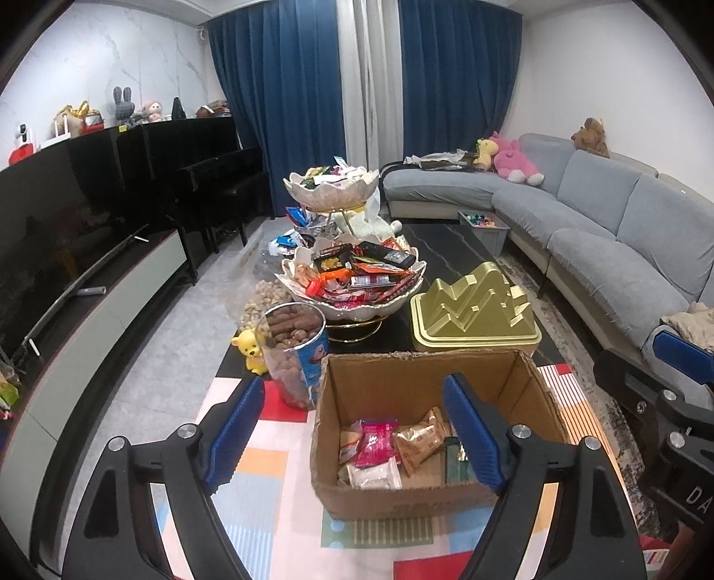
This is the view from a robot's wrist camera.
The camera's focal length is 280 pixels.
Which one is closer up, the pink packet located at (374, 441) or the two-tier white snack bowl stand located at (351, 277)?
Answer:
Should be the pink packet.
Which one is closer to the lens, the white packet located at (374, 476) or pixel (206, 471), in this image?
Answer:
Pixel (206, 471) is the nearer one.
Which would the camera see as farther away: the open cardboard box located at (428, 370) or the yellow bear toy located at (252, 353)?
Answer:
The yellow bear toy.
